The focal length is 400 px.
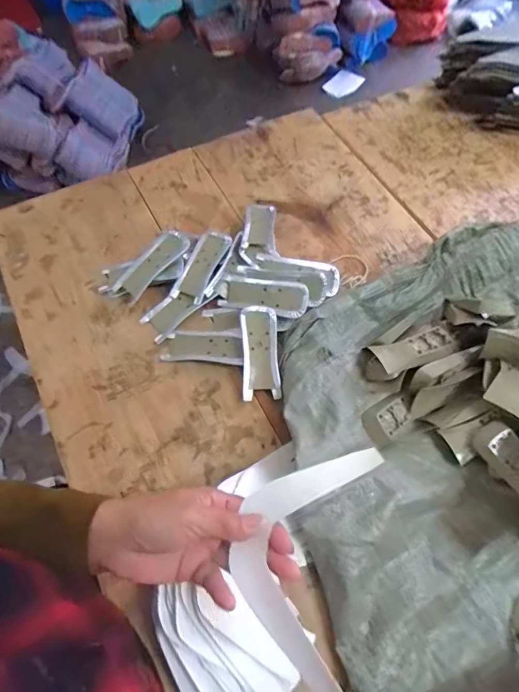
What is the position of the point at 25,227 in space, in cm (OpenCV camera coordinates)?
(-34.9, -17.6, 59.5)

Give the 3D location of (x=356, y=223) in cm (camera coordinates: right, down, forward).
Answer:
(15.3, -19.4, 64.4)

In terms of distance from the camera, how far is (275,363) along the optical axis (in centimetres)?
50.4

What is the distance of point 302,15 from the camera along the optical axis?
6.392ft

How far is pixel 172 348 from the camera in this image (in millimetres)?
527

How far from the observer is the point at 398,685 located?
0.366 metres

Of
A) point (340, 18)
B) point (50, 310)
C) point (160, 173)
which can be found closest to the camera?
point (50, 310)

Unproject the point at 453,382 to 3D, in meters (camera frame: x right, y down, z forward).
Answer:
(0.229, 0.044, 0.480)

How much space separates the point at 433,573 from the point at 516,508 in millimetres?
122

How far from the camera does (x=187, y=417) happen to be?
1.592 ft

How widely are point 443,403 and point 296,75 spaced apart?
2.217 m

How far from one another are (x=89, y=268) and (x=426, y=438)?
0.500 meters

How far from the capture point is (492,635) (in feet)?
1.296

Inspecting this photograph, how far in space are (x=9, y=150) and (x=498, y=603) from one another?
1720mm

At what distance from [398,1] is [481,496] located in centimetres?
263.5

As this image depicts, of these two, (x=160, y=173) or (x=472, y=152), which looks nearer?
(x=160, y=173)

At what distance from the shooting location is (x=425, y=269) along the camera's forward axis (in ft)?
1.794

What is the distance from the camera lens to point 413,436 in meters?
0.473

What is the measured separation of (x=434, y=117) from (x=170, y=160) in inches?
20.34

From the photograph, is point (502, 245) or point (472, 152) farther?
point (472, 152)

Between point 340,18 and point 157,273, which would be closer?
point 157,273

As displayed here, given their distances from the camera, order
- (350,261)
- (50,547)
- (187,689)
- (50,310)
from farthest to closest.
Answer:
(350,261)
(50,310)
(187,689)
(50,547)

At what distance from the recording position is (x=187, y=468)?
45.9cm
